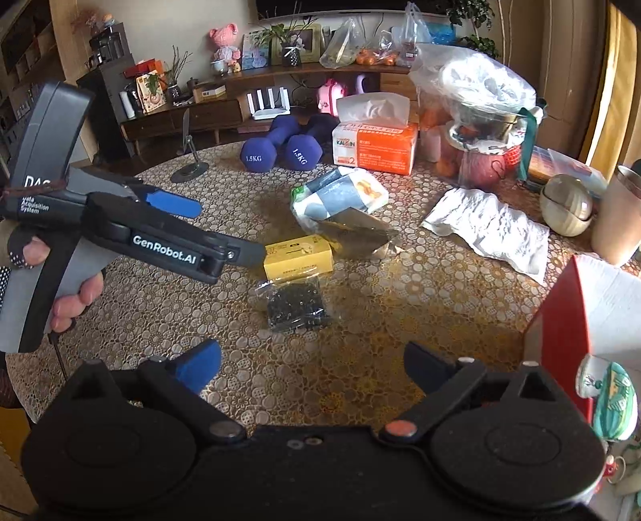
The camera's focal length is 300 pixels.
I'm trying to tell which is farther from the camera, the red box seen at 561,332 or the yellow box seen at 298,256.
The yellow box
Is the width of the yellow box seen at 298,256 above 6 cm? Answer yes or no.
No
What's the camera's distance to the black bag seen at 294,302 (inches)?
Approx. 11.0 in
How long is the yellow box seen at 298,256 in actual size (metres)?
Approx. 0.072 m
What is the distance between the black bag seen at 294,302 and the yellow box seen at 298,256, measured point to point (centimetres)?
Approx. 4.8 cm
